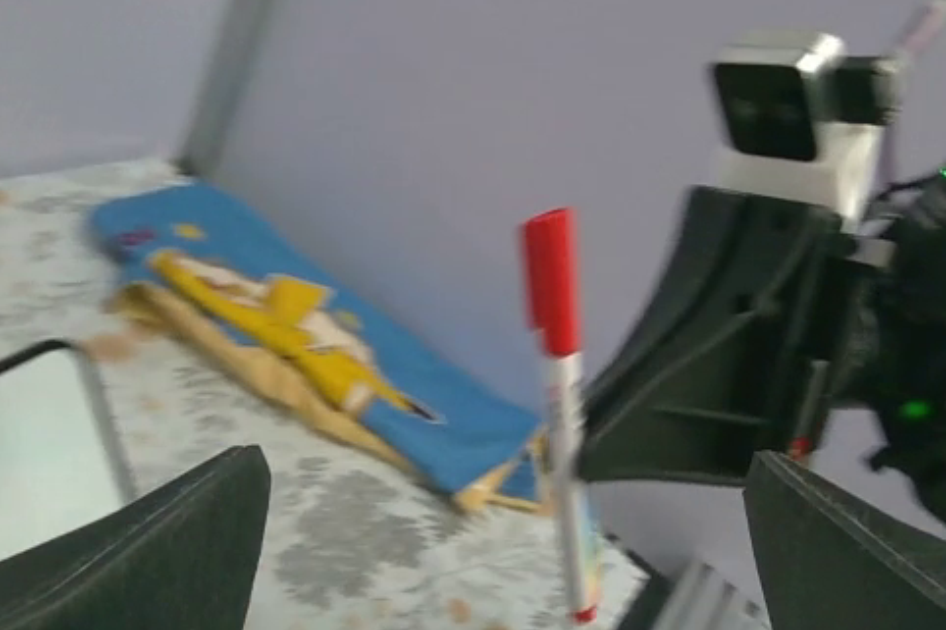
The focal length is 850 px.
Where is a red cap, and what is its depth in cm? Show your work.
Pixel: (550, 232)
Edge pixels: (546, 213), (555, 356)
Size in pixels = √((555 - 546)² + (356 - 213)²) = 143 px
True size ≈ 4.1 cm
Depth = focal length · true size / size in pixels = 850 · 4.1 / 143 = 24.4 cm
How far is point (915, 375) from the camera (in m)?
0.36
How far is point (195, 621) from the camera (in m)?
0.11
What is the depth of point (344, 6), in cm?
85.9
